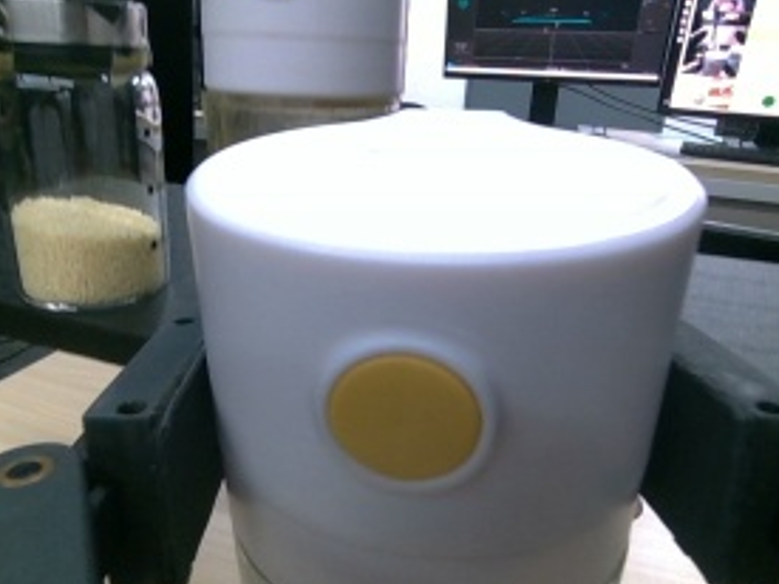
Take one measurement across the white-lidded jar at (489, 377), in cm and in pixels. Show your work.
Actual span ≈ 5.2 cm
Endpoints: (212, 375), (665, 379)
Apparent span = √((665 - 212)² + (379 - 375)²) = 453 px
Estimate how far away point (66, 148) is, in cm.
20.4
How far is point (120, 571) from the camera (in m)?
0.072
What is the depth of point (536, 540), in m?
0.067
